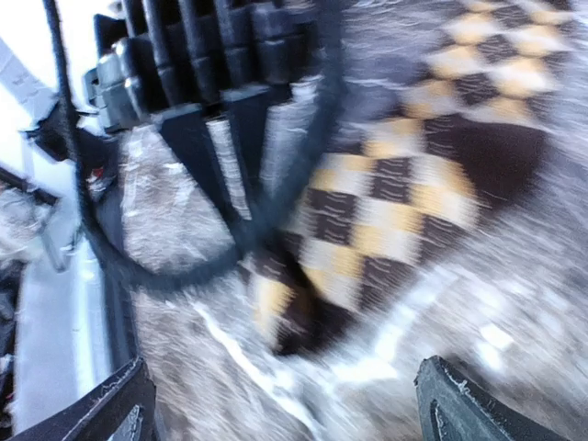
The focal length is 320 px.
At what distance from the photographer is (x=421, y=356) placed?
0.101 metres

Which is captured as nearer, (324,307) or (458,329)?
(458,329)

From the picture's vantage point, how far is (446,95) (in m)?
0.139

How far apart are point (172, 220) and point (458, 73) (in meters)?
0.226

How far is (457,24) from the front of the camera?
153 mm

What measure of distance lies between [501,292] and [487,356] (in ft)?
0.077

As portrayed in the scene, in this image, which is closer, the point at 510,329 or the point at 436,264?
the point at 510,329

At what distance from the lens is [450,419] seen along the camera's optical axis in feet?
0.234

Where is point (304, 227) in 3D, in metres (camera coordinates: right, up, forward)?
(0.010, -0.003, 0.159)

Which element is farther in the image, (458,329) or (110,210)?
(110,210)

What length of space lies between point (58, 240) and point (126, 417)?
0.557m

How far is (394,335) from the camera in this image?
11.1 centimetres

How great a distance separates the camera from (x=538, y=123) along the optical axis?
0.340 feet

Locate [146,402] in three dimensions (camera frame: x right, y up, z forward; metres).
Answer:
(-0.046, -0.060, 0.085)

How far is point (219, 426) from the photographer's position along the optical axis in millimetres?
136

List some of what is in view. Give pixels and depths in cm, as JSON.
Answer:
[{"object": "sock", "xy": [404, 202], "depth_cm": 13.2}]

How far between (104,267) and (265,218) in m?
0.241

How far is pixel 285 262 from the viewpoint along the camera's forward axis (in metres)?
0.140
